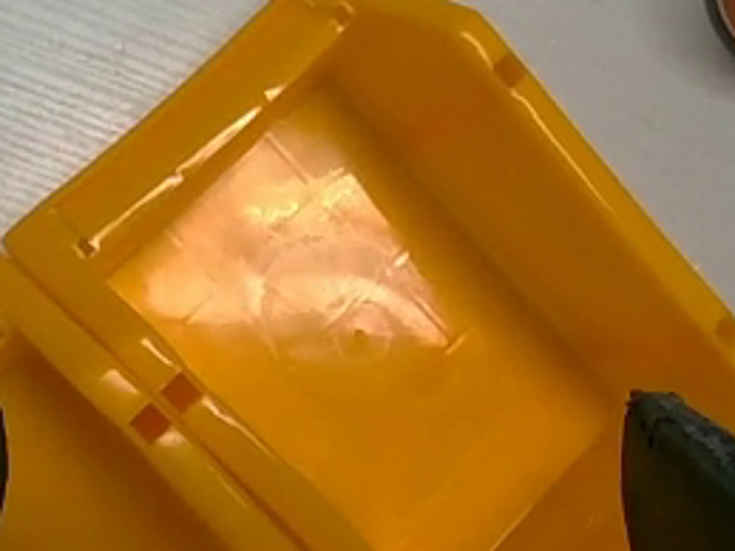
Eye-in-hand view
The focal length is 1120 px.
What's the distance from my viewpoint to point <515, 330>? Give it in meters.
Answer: Around 0.354 m
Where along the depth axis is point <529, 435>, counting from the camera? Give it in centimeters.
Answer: Around 35.3 cm
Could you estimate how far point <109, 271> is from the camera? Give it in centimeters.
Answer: Around 29.3 cm
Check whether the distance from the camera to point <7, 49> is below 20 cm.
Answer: No
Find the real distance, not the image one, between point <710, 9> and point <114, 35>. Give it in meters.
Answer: Around 0.202 m
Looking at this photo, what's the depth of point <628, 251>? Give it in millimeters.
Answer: Around 286 mm
